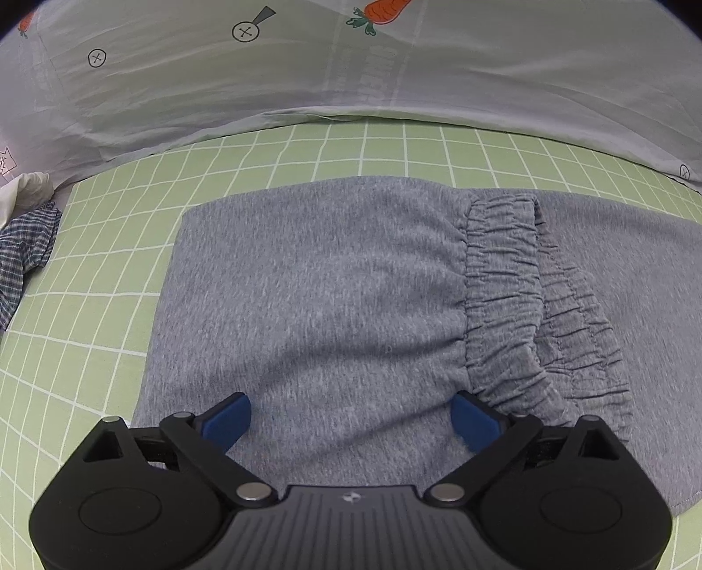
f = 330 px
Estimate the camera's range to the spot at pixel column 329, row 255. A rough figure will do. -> approx. 8 inches
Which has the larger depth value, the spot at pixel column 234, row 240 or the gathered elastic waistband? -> the spot at pixel column 234, row 240
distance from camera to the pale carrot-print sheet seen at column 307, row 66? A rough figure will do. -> approx. 11 inches
